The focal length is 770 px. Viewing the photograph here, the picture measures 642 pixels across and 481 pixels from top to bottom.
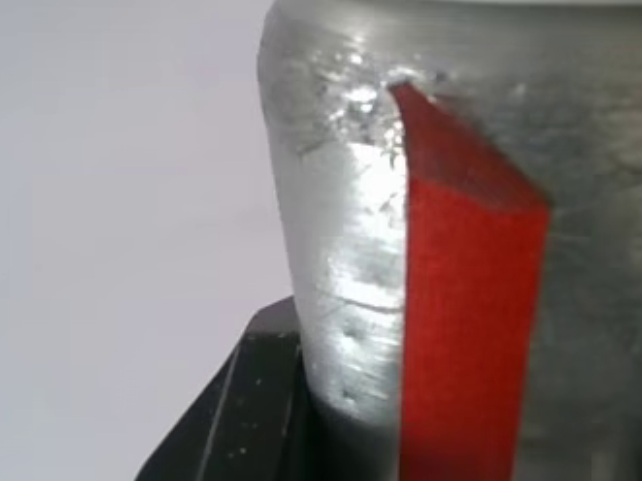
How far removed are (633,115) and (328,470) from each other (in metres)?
0.044

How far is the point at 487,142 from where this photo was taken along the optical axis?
54mm

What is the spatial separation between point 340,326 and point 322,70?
0.82 inches

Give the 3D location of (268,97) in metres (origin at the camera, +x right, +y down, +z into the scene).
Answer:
(-0.004, -0.012, 0.065)

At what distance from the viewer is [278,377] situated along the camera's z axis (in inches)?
2.85

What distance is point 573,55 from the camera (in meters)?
0.052

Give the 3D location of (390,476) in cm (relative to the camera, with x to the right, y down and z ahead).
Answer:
(0.6, 2.1, 6.8)

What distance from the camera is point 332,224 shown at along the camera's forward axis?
0.061m

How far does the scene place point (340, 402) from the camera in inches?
2.66

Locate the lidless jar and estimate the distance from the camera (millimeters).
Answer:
(530, 288), 55 millimeters

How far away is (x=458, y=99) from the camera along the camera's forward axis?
54 millimetres

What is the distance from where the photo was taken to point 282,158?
2.55 inches

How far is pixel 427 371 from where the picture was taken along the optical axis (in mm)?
59
